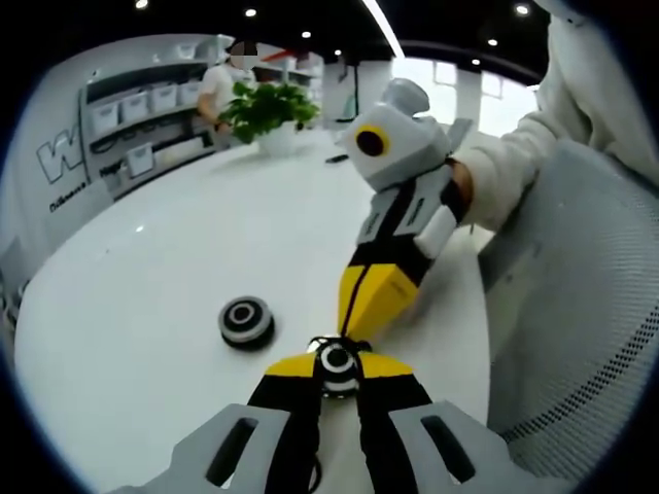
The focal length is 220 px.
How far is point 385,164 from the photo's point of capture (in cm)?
15.7

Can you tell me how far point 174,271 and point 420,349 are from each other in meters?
0.274

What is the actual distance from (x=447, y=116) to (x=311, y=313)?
5449mm

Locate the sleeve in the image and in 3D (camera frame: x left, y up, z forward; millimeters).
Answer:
(496, 182), at (-163, 70, 167)

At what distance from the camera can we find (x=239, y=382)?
0.399ft

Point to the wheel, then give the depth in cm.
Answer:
[336, 359], 12.1 cm

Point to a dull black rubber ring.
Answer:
(230, 327)

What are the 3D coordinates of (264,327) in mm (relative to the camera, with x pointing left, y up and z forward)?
(50, -54, 144)

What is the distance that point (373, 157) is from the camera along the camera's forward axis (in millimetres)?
159

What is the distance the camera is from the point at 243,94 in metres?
0.594

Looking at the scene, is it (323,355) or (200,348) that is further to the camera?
(200,348)

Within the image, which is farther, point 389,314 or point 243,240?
point 243,240

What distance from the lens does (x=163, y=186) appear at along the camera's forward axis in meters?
0.582

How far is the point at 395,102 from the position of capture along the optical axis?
0.132 metres

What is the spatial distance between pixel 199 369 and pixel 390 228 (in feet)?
0.596

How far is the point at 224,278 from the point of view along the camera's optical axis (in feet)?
0.683

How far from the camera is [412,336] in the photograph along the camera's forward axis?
0.152 meters

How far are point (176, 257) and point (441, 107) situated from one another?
5.463m

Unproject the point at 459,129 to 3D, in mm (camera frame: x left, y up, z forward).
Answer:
(-591, 580, 786)

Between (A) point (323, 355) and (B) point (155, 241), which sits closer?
(A) point (323, 355)
